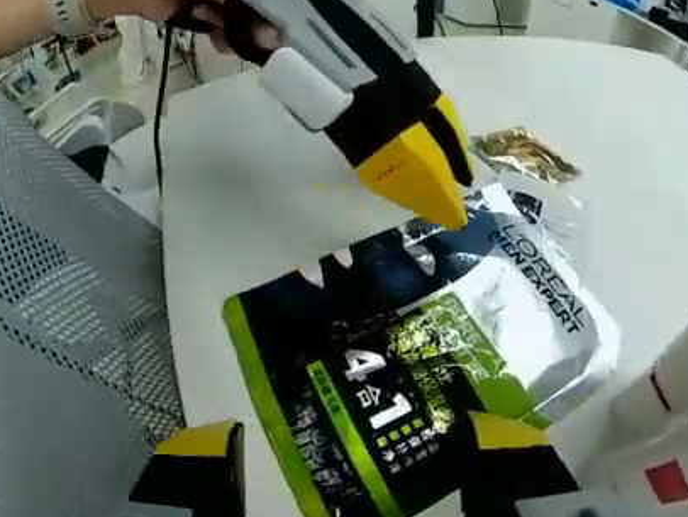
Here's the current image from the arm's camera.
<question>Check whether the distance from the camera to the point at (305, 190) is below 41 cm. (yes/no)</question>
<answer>Yes.</answer>
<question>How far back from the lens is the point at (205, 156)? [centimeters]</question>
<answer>24.4 cm.</answer>
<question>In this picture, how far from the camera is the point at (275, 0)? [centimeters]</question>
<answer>10.1 cm.</answer>
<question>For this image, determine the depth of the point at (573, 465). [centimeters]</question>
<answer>10.0 cm.</answer>
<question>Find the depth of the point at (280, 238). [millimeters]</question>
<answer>185 mm.</answer>
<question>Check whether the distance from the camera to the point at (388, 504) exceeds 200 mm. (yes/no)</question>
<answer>No.</answer>
